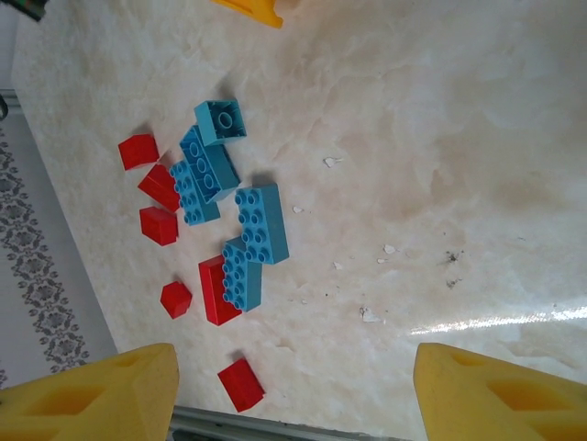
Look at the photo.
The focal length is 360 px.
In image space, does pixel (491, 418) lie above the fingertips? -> no
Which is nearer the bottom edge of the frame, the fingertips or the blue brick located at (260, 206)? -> the fingertips
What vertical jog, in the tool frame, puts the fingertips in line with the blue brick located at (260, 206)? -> down by 4.0 cm
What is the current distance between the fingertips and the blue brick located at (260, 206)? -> 20.2 cm
